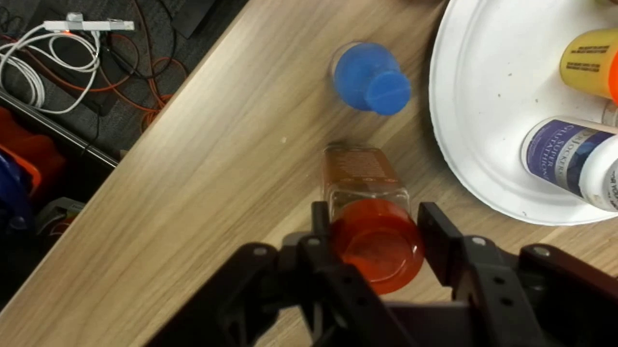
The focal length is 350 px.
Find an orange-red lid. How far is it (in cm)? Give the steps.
Pixel: (376, 236)
Opposite edges: (344, 207), (415, 274)
Apparent size = sqrt((415 - 344)^2 + (274 - 207)^2) = 98 px
Physical size: about 4.4 cm
Distance from the camera = focal length * physical size / apparent size = 350 * 4.4 / 98 = 15.7 cm
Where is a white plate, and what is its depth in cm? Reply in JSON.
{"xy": [498, 89], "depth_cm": 24.0}
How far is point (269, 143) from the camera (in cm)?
25.4
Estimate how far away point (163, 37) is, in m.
1.292
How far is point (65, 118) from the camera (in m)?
1.420
